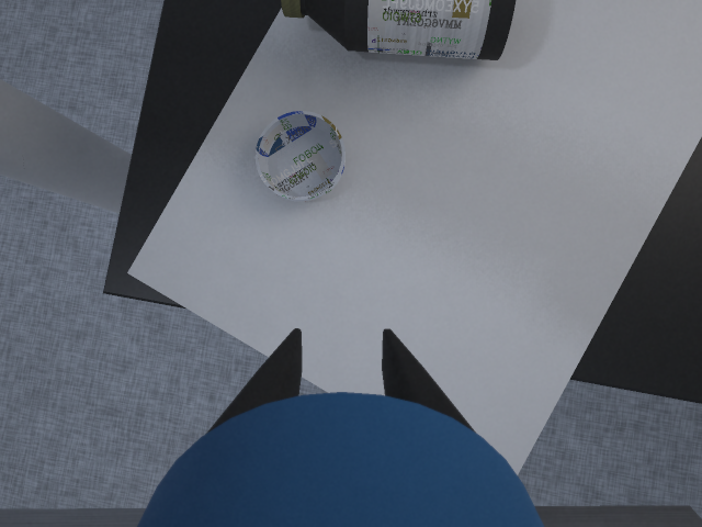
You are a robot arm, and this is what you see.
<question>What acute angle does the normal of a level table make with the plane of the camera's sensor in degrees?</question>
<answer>84 degrees</answer>
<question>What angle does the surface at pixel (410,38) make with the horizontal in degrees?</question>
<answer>74 degrees</answer>
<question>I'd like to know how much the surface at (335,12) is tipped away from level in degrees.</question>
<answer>60 degrees</answer>
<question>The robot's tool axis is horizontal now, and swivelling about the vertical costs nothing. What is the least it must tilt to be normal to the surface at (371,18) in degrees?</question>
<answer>38 degrees</answer>
